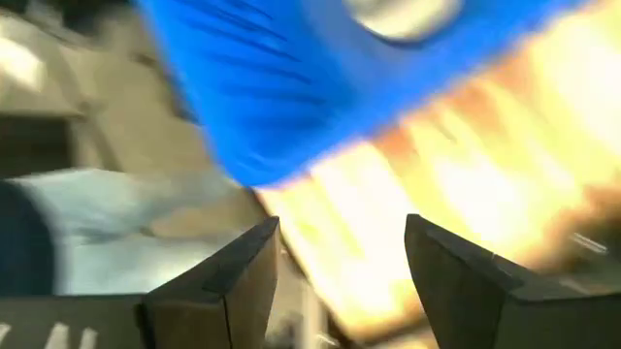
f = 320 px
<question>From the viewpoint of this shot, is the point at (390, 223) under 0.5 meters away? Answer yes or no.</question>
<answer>Yes</answer>
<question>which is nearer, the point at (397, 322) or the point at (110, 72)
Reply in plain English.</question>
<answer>The point at (397, 322) is closest.</answer>
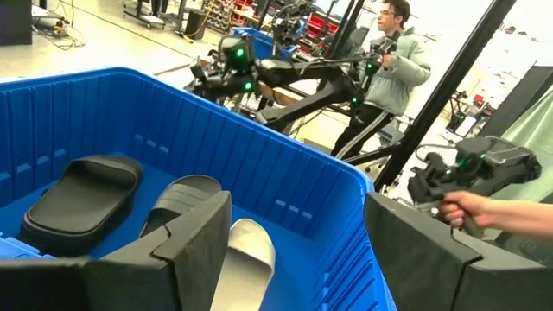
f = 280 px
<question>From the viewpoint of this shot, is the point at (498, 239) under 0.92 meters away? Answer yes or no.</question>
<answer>No</answer>
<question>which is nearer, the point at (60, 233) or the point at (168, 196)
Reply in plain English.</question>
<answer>The point at (60, 233) is closest.</answer>
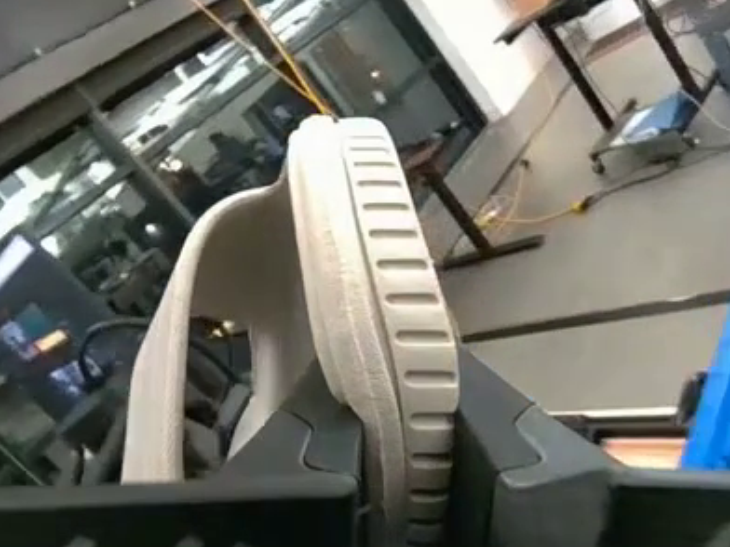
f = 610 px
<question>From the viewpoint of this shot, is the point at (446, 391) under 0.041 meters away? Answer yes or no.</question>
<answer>No</answer>
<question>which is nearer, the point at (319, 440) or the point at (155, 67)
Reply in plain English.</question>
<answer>The point at (319, 440) is closest.</answer>
